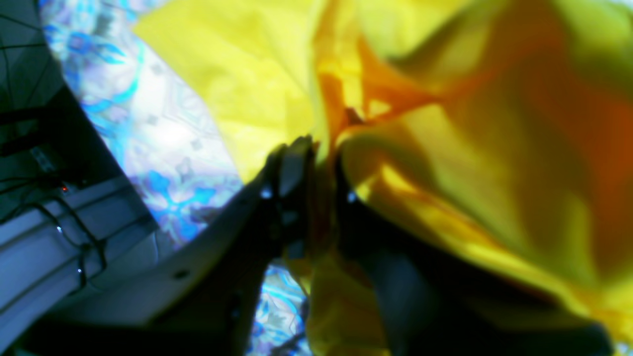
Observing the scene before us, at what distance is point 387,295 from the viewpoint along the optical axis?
76 mm

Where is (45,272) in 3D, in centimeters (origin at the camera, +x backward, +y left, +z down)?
(-17.6, 17.9, 6.2)

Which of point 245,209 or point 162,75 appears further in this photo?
point 162,75

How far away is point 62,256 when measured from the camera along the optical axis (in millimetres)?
184

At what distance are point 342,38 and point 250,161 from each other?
8.7 centimetres

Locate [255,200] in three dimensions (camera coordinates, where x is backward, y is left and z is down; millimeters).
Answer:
(-83, 19, 7)

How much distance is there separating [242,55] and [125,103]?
0.096 metres

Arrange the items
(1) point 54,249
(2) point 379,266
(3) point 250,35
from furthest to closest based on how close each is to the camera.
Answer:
(1) point 54,249
(3) point 250,35
(2) point 379,266

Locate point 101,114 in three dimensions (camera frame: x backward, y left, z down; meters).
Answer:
(-0.179, 0.144, -0.042)

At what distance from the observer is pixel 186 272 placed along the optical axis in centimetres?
5.7

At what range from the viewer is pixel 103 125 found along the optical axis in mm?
181

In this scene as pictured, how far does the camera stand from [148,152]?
0.183 meters

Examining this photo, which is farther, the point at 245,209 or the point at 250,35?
the point at 250,35

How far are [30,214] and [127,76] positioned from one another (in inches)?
4.54

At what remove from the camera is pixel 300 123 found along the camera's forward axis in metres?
0.142

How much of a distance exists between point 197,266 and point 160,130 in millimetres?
150

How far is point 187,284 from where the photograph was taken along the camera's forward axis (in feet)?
0.174

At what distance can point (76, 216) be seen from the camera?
0.648 ft

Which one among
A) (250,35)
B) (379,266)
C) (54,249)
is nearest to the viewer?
(379,266)

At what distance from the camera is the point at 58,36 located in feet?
0.544

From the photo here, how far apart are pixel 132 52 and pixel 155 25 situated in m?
0.034

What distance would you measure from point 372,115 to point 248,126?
67 mm

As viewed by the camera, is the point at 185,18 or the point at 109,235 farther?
the point at 109,235
